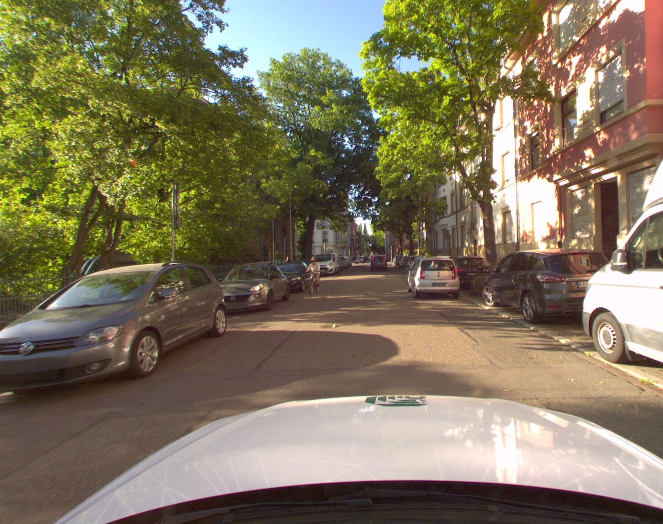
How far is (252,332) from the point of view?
841 cm

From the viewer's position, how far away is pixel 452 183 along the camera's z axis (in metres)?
31.8

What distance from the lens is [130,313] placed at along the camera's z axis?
5.55 metres

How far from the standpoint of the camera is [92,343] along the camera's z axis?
5.07 meters

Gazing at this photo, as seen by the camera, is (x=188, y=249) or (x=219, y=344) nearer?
(x=219, y=344)

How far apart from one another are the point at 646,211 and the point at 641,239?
362 millimetres

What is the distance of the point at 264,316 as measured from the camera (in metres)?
10.6

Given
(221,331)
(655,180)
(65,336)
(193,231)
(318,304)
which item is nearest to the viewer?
(655,180)

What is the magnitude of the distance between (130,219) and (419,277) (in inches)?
363

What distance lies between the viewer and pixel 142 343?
18.3 ft

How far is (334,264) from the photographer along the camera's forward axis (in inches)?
1257

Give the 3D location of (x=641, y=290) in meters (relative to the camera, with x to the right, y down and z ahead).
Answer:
(3.81, 0.35, 4.03)

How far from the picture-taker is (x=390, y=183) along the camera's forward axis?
31243 millimetres

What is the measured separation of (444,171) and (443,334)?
9.41 metres

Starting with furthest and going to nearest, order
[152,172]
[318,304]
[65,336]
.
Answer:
[318,304], [152,172], [65,336]

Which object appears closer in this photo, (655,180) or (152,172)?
(655,180)

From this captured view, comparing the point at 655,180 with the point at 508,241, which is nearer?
the point at 655,180

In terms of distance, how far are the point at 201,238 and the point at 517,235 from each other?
50.3ft

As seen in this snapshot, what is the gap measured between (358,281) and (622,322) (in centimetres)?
1758

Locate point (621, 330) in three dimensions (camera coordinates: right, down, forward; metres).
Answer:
(3.95, 0.93, 4.52)

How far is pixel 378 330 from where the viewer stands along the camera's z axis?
7666 millimetres

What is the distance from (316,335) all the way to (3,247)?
9.78 metres

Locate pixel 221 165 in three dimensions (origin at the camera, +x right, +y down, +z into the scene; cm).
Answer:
(-265, -239, 979)
